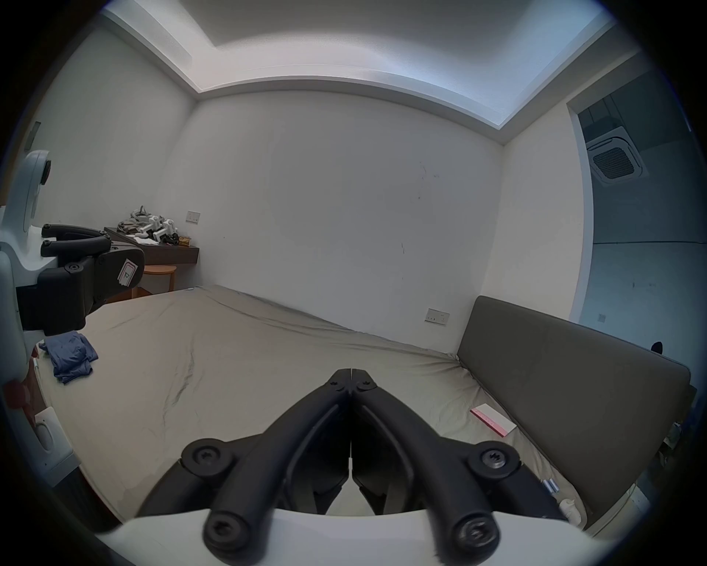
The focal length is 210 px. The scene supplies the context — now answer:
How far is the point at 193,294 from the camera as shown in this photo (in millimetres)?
1102

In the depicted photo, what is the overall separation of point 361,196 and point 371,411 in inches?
57.66

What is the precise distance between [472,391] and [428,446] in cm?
117.8

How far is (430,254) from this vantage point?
1.397 metres

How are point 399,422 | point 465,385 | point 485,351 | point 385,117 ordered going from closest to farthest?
point 399,422
point 465,385
point 485,351
point 385,117

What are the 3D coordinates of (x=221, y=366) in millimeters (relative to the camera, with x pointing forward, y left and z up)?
(613, 475, -297)

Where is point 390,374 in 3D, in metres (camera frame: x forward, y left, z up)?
(0.946, -0.179, -0.446)

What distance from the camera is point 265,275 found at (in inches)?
57.50

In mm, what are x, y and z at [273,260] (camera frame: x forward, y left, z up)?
(1448, 583, 165)

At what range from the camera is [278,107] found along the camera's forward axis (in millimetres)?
1316

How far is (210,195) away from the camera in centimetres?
141.9

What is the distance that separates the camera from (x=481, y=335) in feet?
3.823

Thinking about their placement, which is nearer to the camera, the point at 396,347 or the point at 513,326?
the point at 513,326

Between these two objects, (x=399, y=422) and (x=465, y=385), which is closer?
(x=399, y=422)

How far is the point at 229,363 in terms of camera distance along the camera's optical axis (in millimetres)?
648

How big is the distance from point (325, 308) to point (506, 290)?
4.046ft

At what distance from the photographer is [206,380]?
20.10 inches

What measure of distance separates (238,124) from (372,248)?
66.32 inches

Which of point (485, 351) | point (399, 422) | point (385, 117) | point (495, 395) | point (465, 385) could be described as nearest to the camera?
point (399, 422)

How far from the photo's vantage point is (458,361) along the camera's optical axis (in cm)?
133.9

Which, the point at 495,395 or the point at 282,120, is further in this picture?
the point at 282,120

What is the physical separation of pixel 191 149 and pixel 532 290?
298.0 centimetres

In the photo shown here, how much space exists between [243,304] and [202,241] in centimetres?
76.5
